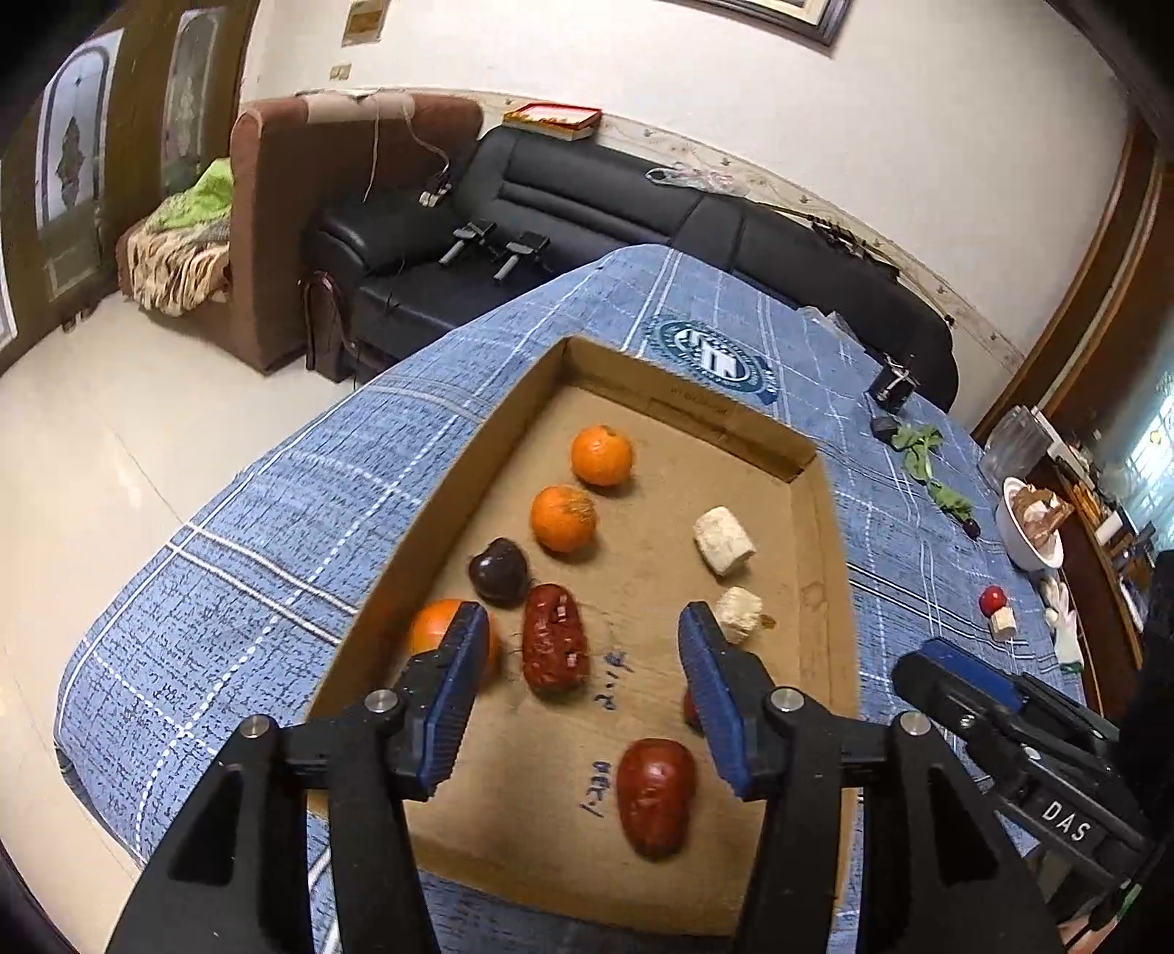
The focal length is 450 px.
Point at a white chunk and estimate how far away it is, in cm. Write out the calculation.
Position in the image: (719, 534)
Endpoints: (703, 514), (739, 566)
Apparent size = √((739 − 703)² + (566 − 514)²) = 63 px
Physical size ≈ 3.4 cm
Depth = focal length × physical size / apparent size = 450 × 3.4 / 63 = 24.3 cm
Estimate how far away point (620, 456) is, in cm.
24.3
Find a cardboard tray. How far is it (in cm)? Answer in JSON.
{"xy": [515, 826], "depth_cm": 13.1}
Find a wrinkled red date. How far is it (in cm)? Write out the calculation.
Position in the image: (556, 654)
Endpoints: (522, 639), (585, 637)
Apparent size = √((585 − 522)² + (639 − 637)²) = 63 px
Physical size ≈ 2.4 cm
Depth = focal length × physical size / apparent size = 450 × 2.4 / 63 = 17.1 cm
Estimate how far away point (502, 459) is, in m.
0.25
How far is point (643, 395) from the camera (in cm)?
31.4
